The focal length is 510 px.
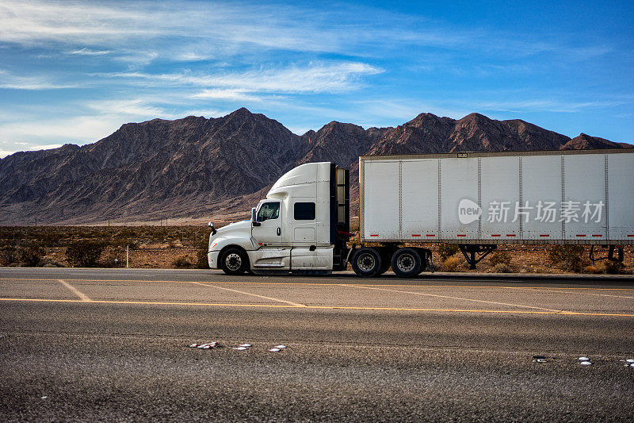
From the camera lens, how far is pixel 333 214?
1720 centimetres

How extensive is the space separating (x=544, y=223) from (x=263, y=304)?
406 inches

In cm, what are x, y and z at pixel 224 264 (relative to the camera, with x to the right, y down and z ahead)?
(-315, 181, 1747)

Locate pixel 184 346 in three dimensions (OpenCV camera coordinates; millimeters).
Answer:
(-1684, 1709, 6488)

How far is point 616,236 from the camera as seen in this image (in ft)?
51.8

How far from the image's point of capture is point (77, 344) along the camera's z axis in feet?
21.7

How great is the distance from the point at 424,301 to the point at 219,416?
6881 millimetres

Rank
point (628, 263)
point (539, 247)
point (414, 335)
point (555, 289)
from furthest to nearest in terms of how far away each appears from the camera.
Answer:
point (539, 247) > point (628, 263) > point (555, 289) > point (414, 335)

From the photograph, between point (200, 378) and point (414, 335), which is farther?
point (414, 335)

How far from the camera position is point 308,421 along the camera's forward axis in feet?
13.6

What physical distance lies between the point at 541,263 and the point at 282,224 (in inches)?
579

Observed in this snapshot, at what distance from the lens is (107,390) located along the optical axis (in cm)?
487

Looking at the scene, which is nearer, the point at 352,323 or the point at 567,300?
the point at 352,323

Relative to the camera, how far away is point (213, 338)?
6961mm

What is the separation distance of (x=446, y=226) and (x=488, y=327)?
9187 millimetres

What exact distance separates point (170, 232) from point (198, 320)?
73.5 metres

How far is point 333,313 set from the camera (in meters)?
8.98

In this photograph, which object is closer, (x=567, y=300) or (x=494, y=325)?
(x=494, y=325)

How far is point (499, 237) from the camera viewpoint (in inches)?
643

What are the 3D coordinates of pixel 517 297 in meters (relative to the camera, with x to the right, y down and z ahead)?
(4.43, 1.90, 11.33)

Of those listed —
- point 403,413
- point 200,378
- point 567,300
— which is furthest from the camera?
point 567,300

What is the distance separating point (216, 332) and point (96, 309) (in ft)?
10.4

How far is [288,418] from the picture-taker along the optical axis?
420cm
